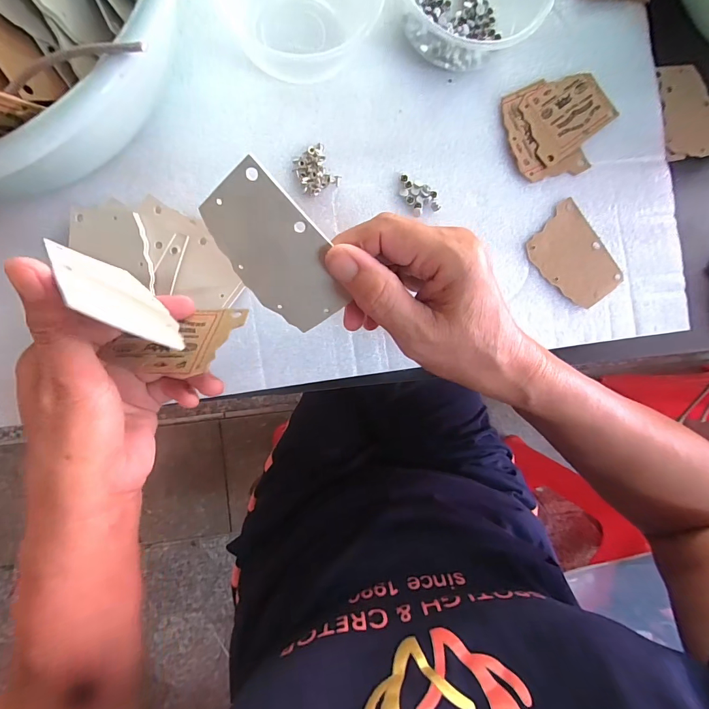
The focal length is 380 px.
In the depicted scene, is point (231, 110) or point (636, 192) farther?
point (636, 192)

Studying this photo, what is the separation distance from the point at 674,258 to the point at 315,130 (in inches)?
11.88

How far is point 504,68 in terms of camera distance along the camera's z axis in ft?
0.972

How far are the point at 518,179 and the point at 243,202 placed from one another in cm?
22.5

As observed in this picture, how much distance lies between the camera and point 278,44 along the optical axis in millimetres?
281

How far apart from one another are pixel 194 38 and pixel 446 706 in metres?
0.430

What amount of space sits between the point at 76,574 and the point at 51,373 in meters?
0.108

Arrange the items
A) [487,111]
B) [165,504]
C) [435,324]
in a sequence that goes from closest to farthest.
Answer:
[435,324] → [487,111] → [165,504]

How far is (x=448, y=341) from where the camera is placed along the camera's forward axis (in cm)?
19.0

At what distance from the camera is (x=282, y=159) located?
279mm

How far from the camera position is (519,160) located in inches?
11.63

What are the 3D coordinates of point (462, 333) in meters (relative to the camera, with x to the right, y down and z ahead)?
(0.053, -0.010, 0.187)

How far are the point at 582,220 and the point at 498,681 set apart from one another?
30.7cm

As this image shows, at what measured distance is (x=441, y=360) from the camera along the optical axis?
7.76 inches

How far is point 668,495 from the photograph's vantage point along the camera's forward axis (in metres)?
0.248

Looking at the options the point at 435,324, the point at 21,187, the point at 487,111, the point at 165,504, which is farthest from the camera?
the point at 165,504

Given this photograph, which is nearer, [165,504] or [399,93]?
[399,93]

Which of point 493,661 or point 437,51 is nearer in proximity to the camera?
point 493,661

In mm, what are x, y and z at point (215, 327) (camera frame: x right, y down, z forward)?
(-82, -16, 225)

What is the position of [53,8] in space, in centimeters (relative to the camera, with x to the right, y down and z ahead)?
(-15.8, -18.1, 19.9)

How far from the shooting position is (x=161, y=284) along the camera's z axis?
0.843ft

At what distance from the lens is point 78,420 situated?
7.13 inches

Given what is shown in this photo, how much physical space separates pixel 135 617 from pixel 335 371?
20.5 cm
